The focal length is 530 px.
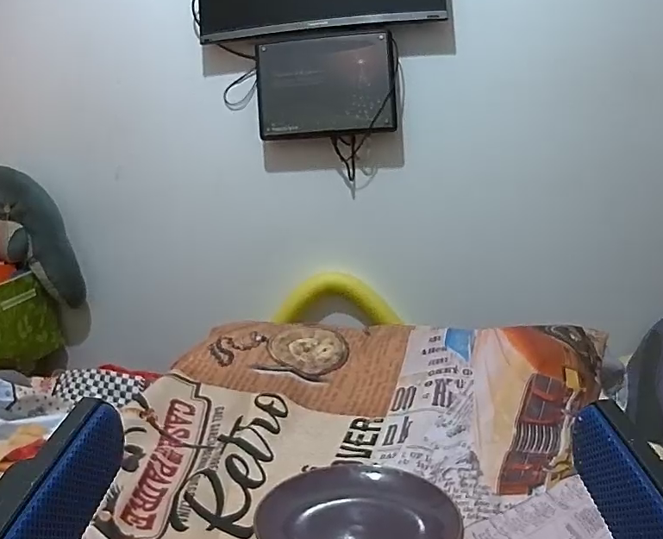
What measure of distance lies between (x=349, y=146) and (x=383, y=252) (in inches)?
12.85

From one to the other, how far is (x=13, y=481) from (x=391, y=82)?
1.43m

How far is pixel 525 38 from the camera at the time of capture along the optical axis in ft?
4.48

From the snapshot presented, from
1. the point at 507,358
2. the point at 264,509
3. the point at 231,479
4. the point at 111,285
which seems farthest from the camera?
the point at 111,285

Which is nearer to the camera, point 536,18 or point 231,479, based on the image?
point 231,479

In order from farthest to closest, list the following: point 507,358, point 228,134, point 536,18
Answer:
point 228,134, point 536,18, point 507,358

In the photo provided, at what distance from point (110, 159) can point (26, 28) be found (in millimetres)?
657

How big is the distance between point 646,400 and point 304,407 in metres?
1.13

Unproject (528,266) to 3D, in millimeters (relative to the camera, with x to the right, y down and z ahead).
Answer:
(586, -6, 1513)

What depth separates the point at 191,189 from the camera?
1617 millimetres

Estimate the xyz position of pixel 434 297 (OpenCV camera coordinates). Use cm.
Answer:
(30.9, 8.6, 157.8)

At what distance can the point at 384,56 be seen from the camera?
53.88 inches

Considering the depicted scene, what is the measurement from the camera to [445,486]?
1.706 feet

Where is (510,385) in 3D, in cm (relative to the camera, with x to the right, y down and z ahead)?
(23.9, 15.7, 67.5)

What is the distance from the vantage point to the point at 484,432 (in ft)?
1.97

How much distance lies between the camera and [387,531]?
0.46 metres

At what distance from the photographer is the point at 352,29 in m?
1.38

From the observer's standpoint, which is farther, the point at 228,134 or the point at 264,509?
the point at 228,134

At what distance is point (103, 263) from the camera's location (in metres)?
1.72

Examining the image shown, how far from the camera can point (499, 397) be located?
2.150 ft

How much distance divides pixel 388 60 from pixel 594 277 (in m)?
0.89

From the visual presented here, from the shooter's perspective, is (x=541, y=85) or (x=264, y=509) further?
(x=541, y=85)

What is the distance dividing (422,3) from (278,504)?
1.31 meters
